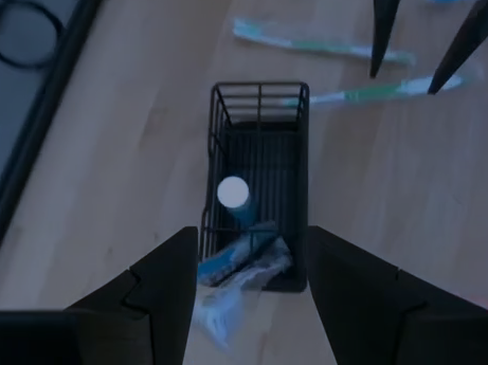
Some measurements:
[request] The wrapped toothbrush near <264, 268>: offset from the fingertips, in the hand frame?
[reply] right by 3.0 cm, down by 12.2 cm and forward by 16.0 cm
